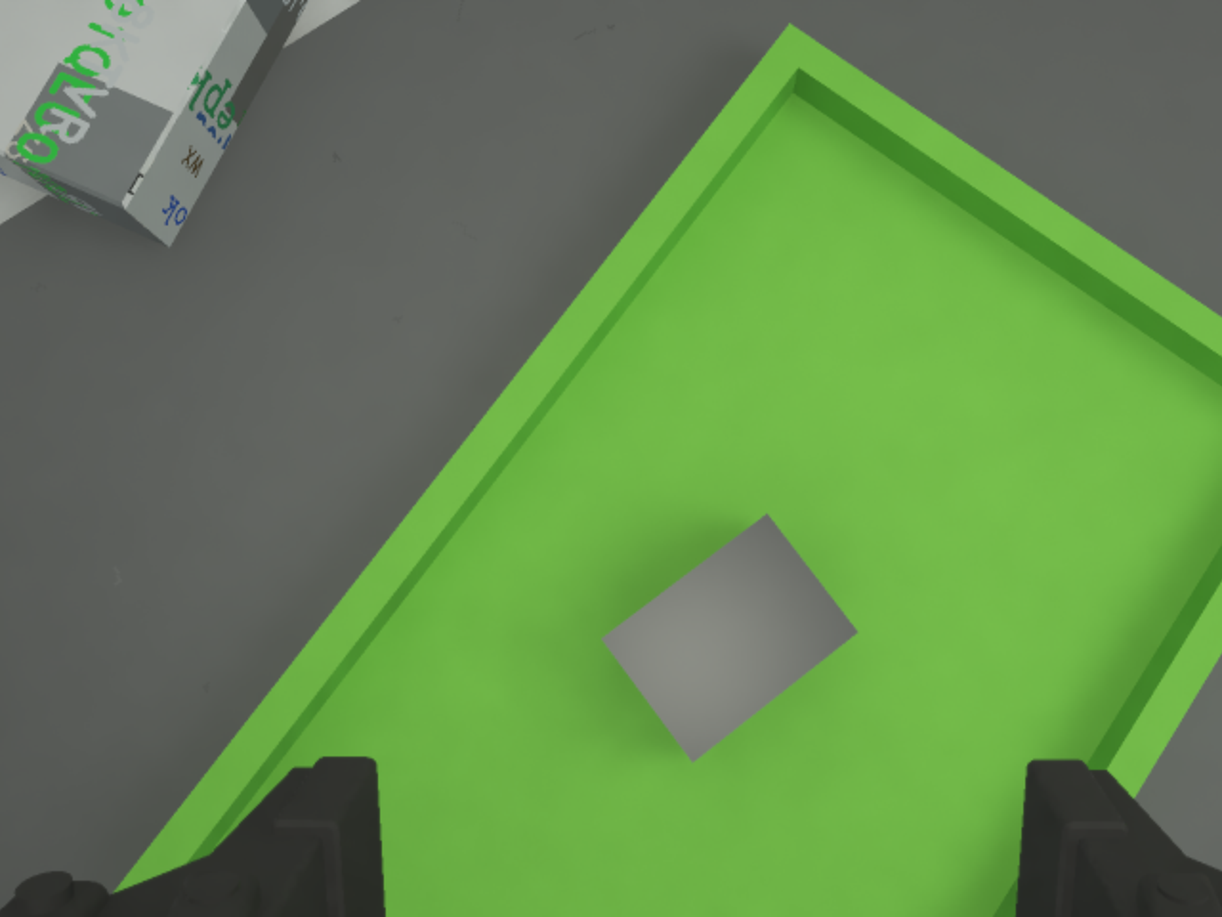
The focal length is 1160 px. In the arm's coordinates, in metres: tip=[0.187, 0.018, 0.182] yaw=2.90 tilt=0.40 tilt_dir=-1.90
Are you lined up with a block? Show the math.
Block: at (730, 637)
Where the gripper would land: (687, 774)
Gap right in the picture ≈ 0.008 m
Gap up in the picture ≈ 0.026 m
Picture right, in the arm's axes = (cos(yaw), sin(yaw)) = (cos(2.90), sin(2.90)) = (-0.971, 0.239)
Picture up, in the arm's axes = (-sin(yaw), cos(yaw)) = (-0.239, -0.971)
Move = gap right × picture right + gap up × picture up = 0.008 × (-0.971, 0.239) + 0.026 × (-0.239, -0.971) = (-0.014, -0.023) m
New position = tip + move = (0.187, 0.018) + (-0.014, -0.023) = (0.173, -0.005) m
Length of the move = √((-0.014)² + (-0.023)²) = 0.027 m
Lined up (within 0.02 m)? 0.027 ≥ 0.02, so no
